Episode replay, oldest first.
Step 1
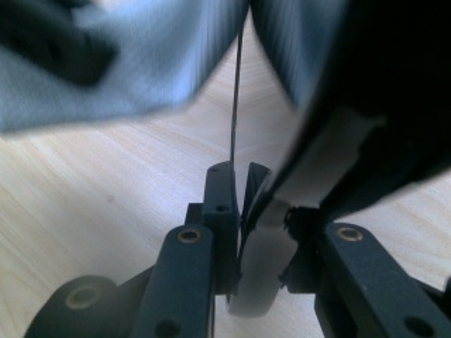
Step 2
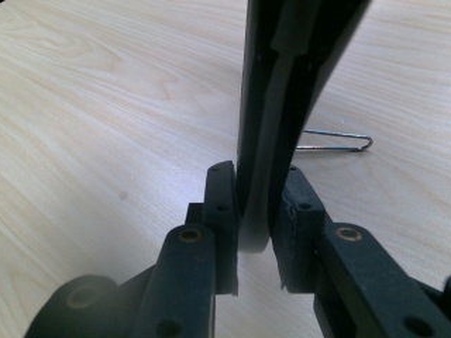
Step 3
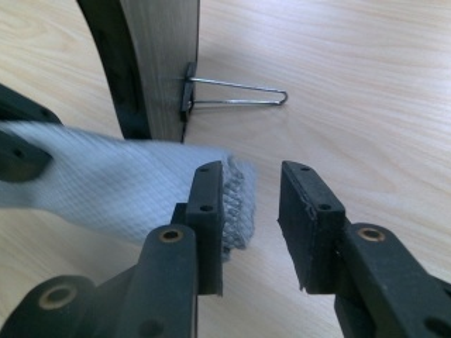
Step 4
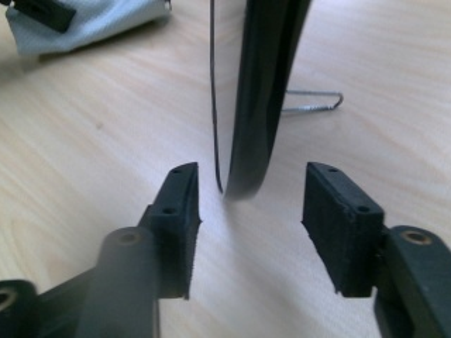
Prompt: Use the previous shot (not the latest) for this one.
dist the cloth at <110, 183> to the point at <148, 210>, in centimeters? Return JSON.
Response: {"answer_cm": 2.3}

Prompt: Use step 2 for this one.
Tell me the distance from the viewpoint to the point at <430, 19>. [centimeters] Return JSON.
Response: {"answer_cm": 26.0}

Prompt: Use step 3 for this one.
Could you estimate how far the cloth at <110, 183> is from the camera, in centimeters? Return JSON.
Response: {"answer_cm": 11.7}

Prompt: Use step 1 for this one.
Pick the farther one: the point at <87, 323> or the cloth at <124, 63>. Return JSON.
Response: {"answer": "cloth at <124, 63>"}

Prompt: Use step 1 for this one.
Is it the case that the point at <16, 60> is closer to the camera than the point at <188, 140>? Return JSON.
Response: {"answer": true}

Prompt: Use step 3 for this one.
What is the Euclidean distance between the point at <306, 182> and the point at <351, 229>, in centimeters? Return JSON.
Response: {"answer_cm": 2.1}

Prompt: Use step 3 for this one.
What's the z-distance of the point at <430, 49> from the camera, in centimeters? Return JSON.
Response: {"answer_cm": 23.9}

